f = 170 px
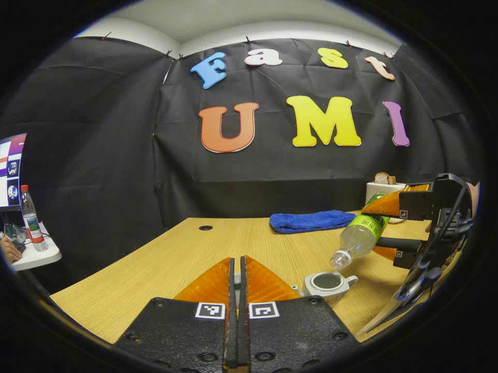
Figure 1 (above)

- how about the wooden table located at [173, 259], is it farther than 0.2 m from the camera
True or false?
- true
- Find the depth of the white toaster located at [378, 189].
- approximately 0.516 m
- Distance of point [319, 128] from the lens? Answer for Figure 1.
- approximately 0.671 m
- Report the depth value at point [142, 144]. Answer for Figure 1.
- approximately 0.716 m
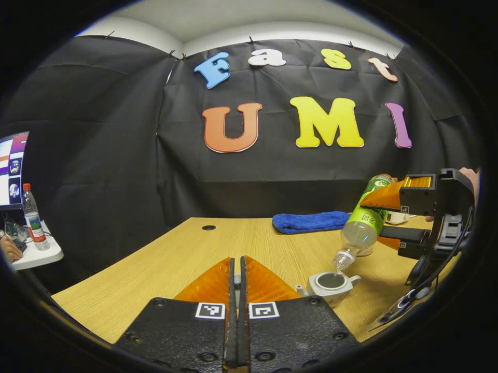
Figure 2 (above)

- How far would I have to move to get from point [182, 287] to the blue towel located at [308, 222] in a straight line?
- approximately 0.479 m
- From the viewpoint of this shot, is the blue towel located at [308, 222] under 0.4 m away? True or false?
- false
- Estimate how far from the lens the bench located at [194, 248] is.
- approximately 0.417 m
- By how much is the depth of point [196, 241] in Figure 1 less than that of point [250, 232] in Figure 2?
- 0.093 m
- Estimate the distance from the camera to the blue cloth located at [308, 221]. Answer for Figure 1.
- approximately 0.566 m
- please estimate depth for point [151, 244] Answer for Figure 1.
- approximately 0.414 m
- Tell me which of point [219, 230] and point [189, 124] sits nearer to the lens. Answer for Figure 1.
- point [219, 230]
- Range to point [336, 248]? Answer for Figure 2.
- approximately 0.376 m
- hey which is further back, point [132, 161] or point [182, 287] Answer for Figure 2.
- point [132, 161]
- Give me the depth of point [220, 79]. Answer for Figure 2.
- approximately 0.765 m
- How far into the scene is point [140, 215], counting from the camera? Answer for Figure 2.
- approximately 0.687 m
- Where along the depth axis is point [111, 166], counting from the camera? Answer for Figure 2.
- approximately 0.555 m
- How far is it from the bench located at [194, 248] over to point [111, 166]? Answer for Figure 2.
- approximately 0.574 m
